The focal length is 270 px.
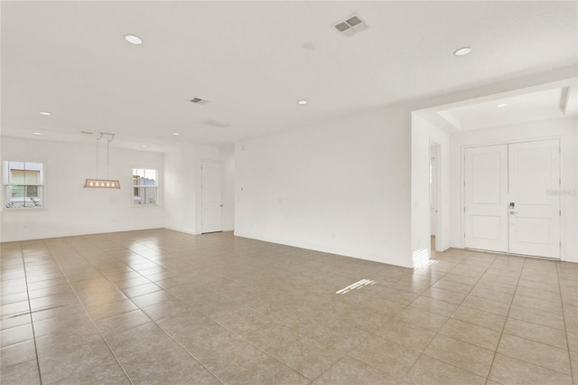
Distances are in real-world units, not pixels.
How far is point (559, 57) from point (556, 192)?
329 centimetres

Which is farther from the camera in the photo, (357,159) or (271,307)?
(357,159)

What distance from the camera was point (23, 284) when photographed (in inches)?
154

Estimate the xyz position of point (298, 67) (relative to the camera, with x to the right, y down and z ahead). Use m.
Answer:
(0.11, -1.52, 3.27)

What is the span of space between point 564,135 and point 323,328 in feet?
19.2

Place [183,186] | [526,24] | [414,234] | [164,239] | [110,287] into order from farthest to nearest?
[183,186]
[164,239]
[414,234]
[110,287]
[526,24]

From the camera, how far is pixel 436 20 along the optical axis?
7.78 ft

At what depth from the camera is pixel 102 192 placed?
8.82 m

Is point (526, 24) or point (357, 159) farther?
point (357, 159)

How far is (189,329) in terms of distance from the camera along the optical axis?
102 inches

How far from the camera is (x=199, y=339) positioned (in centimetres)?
243

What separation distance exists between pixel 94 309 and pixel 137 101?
318cm

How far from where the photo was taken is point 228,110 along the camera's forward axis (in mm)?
5000

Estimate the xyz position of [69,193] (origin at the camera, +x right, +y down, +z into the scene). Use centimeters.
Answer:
(-668, 4, 819)

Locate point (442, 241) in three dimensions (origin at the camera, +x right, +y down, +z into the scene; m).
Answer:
(3.41, 1.09, 5.96)

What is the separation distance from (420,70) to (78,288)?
5357 millimetres

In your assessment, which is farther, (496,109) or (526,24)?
(496,109)

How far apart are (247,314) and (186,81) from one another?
10.1 feet

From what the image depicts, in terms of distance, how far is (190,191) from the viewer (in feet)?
28.7

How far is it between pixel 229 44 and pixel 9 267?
18.4 ft

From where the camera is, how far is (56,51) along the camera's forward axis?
9.43 ft

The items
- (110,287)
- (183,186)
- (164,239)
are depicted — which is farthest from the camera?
(183,186)

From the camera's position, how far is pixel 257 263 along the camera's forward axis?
4988 mm
